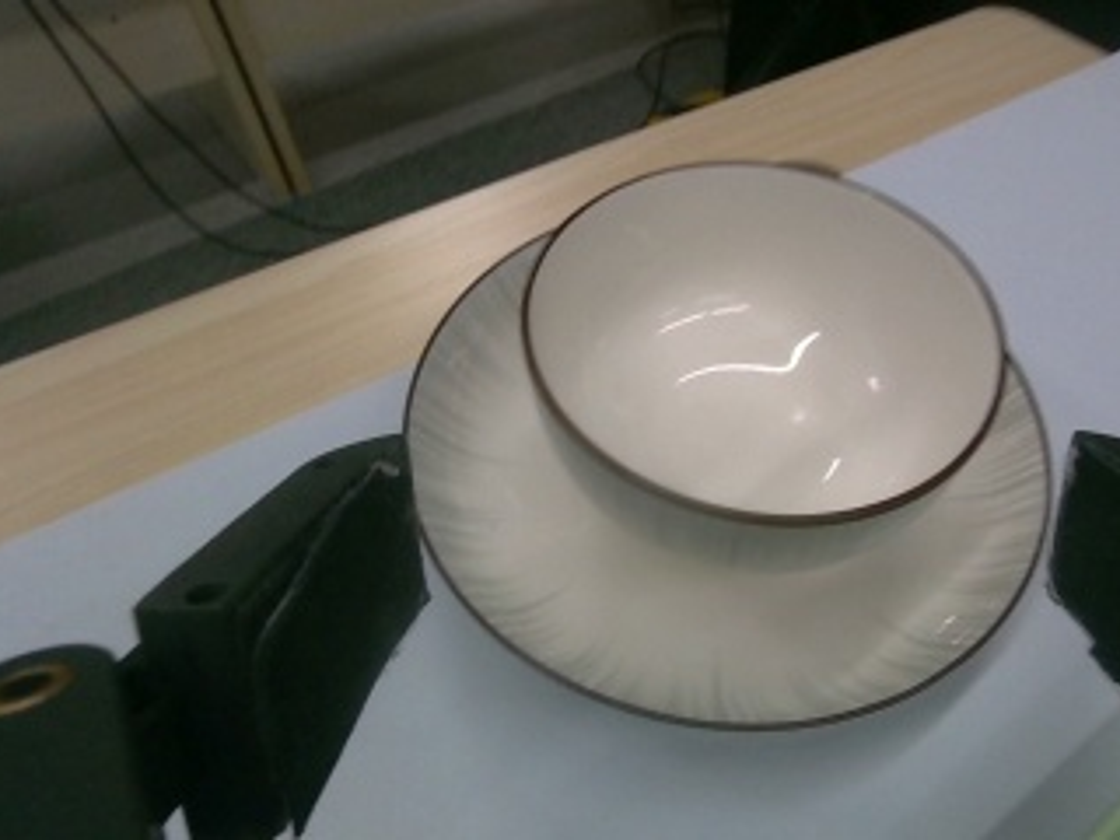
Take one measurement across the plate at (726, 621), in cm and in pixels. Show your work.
Real size ≈ 16.3 cm
Opposite edges: (408, 429), (1016, 591)
Apparent size = √((1016 - 408)² + (591 - 429)²) = 629 px
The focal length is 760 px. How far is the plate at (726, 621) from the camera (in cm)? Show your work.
Depth = focal length · real size / apparent size = 760 · 16.3 / 629 = 19.7 cm
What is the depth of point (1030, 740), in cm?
19.4
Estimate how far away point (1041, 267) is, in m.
0.300
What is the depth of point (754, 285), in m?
0.221
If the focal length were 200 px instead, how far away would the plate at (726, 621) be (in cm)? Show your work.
Depth = focal length · real size / apparent size = 200 · 16.3 / 629 = 5.2 cm
